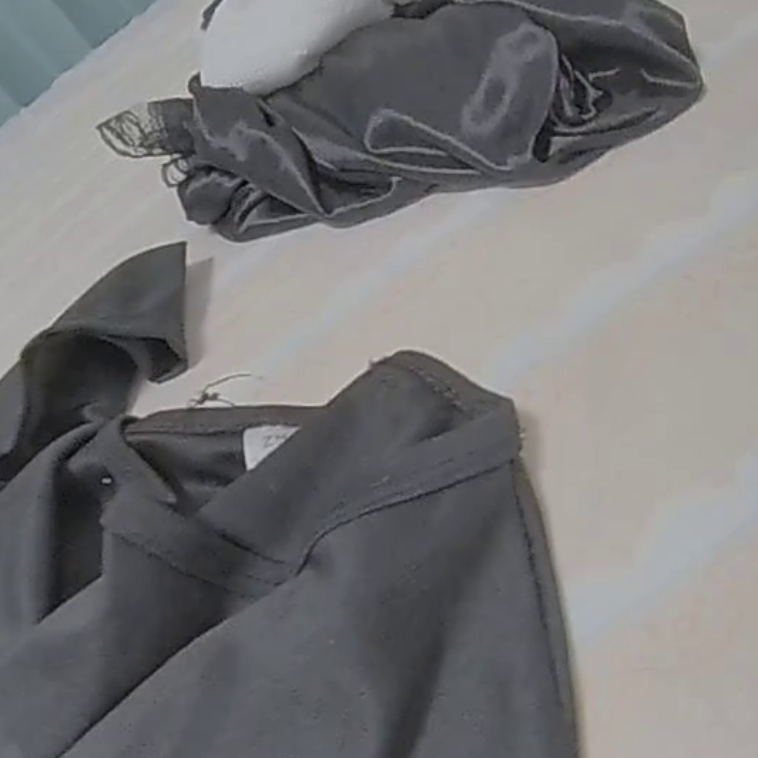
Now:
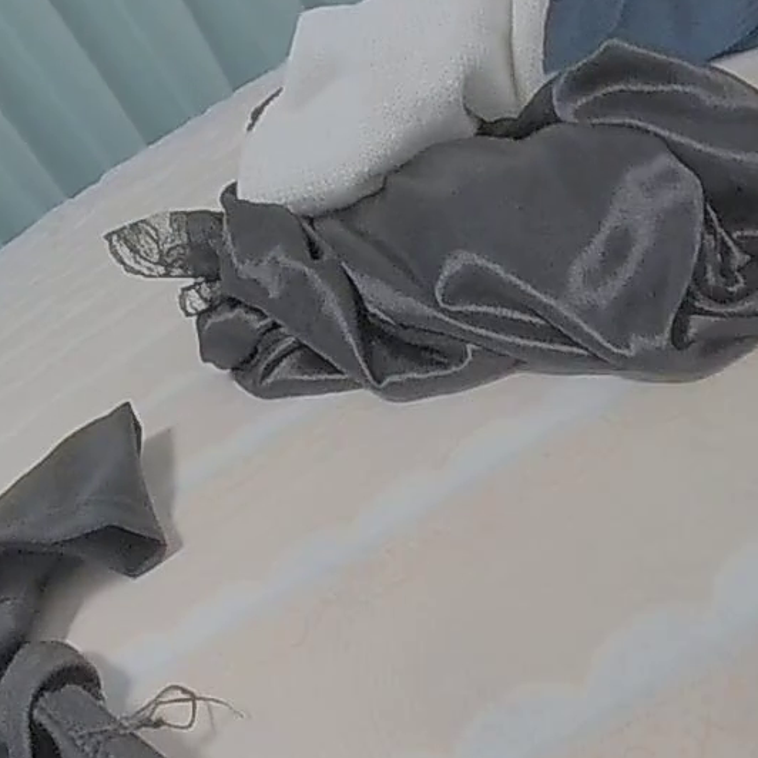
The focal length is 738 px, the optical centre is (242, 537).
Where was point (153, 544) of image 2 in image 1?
[177, 359]
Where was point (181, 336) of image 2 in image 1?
[171, 200]
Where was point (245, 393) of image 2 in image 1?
[225, 240]
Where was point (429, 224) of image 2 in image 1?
[356, 91]
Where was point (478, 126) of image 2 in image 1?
[392, 9]
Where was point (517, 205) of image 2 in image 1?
[421, 70]
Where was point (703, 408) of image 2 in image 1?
[561, 200]
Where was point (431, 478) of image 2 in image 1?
[372, 273]
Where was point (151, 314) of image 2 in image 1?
[133, 195]
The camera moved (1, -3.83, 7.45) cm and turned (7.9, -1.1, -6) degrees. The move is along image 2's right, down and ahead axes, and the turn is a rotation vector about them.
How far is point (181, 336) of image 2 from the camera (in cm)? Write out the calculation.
In image 1: (171, 200)
Lens distortion: too large to triangulate
Depth by eye ≈ 36.5 cm
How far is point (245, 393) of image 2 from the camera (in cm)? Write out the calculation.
In image 1: (225, 240)
Lens distortion: too large to triangulate
Depth by eye ≈ 28.5 cm
